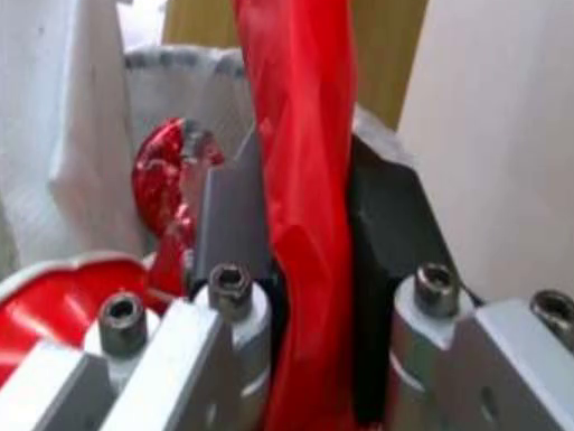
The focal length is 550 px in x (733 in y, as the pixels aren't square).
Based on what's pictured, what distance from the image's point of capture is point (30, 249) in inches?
9.14

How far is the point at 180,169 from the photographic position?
12.65 inches

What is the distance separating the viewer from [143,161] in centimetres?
32.2

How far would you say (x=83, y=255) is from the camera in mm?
249

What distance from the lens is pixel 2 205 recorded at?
0.226 metres

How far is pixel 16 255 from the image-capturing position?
0.750 feet

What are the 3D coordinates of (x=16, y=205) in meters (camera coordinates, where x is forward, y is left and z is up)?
(0.230, 0.118, 0.003)

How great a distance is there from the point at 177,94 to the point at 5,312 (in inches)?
6.34

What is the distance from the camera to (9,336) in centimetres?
20.9

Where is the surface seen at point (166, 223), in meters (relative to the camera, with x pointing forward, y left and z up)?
(0.324, 0.073, -0.003)

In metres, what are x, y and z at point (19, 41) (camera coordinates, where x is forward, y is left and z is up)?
(0.237, 0.123, 0.060)

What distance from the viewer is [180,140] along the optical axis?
0.326 m

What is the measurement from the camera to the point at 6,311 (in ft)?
0.702
